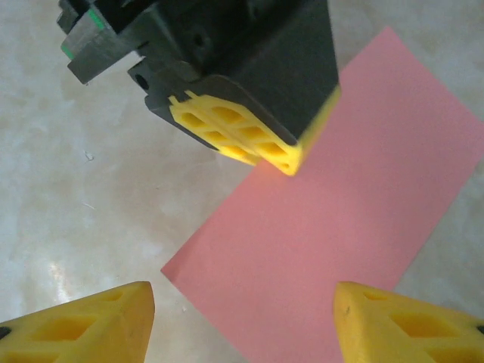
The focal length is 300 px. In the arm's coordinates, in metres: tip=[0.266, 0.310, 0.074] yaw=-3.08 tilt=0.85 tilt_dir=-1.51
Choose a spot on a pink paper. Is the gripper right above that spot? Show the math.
Pink paper: pixel (395, 154)
Where the gripper would land: (244, 302)
Error right in the image: about 0.094 m
Error up in the image: about 0.083 m
Image right, in the arm's axes = (cos(yaw), sin(yaw)) = (cos(-3.08), sin(-3.08)) = (-0.998, -0.062)
Image up, in the arm's axes = (-sin(yaw), cos(yaw)) = (0.062, -0.998)
Move = error right * image right + error up * image up = 0.094 * (-0.998, -0.062) + 0.083 * (0.062, -0.998) = (-0.089, -0.089) m
New position = tip + move = (0.266, 0.310) + (-0.089, -0.089) = (0.177, 0.221) m
Length of the move = sqrt((-0.089)^2 + (-0.089)^2) = 0.126 m
Lined up (within 0.02 m)? 0.126 >= 0.02, so no
